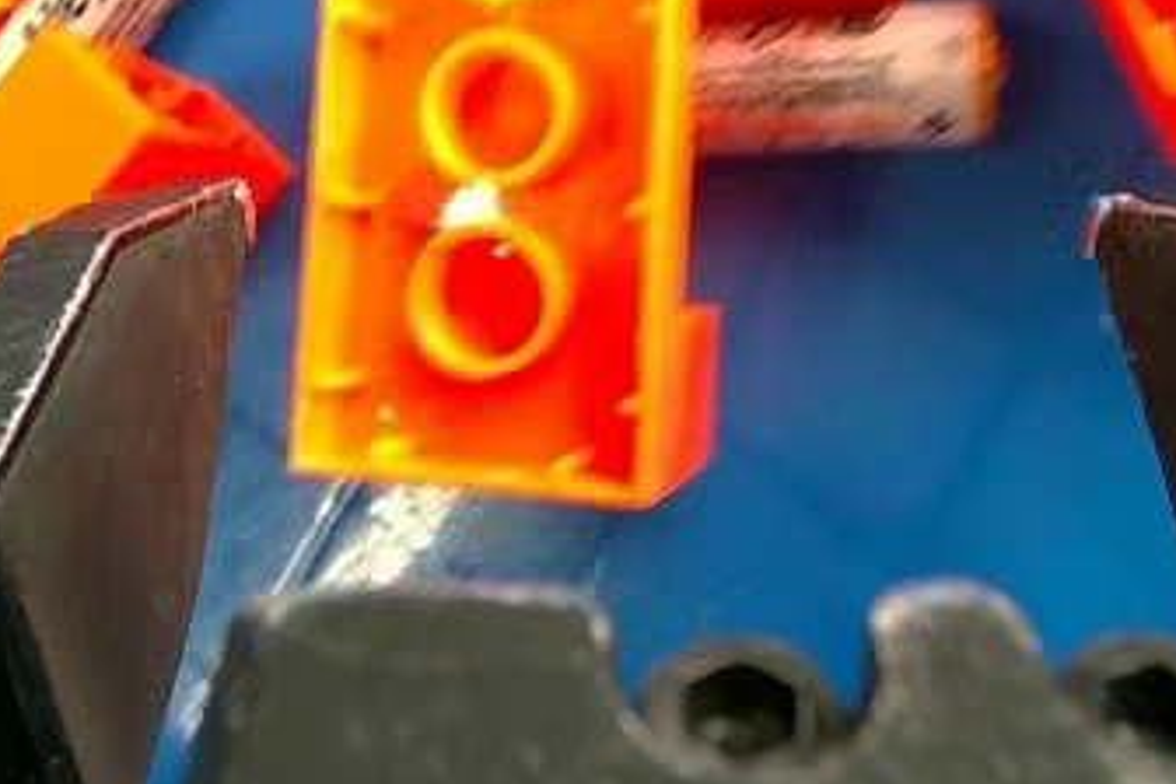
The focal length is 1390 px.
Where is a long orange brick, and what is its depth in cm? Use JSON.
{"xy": [502, 117], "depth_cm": 12.2}
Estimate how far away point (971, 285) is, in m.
0.131
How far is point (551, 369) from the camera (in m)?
0.117
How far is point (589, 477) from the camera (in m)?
0.114
